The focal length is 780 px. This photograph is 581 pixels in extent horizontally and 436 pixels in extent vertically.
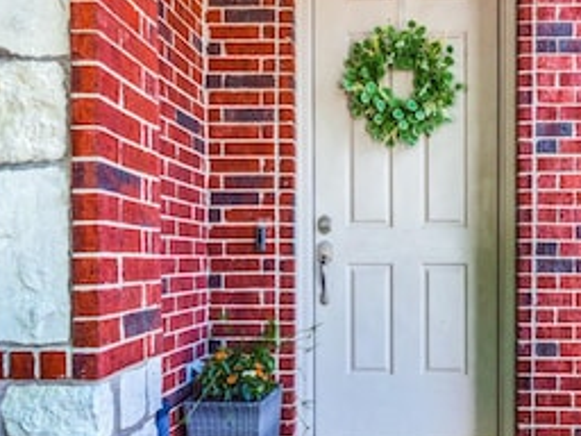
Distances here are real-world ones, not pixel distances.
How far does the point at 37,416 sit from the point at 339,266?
1686mm

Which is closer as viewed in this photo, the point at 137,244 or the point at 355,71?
the point at 137,244

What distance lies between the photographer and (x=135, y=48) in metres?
1.93

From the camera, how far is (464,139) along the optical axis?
10.3 ft

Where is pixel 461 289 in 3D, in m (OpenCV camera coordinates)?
(0.70, 0.29, 3.10)

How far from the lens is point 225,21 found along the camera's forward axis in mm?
3153

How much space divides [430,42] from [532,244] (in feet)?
2.96

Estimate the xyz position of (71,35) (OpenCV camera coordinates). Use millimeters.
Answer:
(-446, -374, 1723)

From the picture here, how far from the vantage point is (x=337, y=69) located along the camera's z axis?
3.21 m

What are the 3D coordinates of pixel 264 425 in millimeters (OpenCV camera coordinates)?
(-87, 728, 2720)

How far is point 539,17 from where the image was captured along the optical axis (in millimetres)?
2978

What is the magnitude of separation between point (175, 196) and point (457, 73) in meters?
1.24

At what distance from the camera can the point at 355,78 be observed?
3167 mm

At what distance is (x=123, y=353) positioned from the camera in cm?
179

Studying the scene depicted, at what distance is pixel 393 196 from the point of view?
3.16 metres

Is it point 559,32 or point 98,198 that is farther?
point 559,32

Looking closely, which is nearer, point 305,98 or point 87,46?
point 87,46

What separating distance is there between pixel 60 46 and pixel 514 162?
6.15 ft

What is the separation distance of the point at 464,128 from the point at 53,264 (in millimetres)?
1917

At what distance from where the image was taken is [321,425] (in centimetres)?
317

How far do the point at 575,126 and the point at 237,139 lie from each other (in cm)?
131
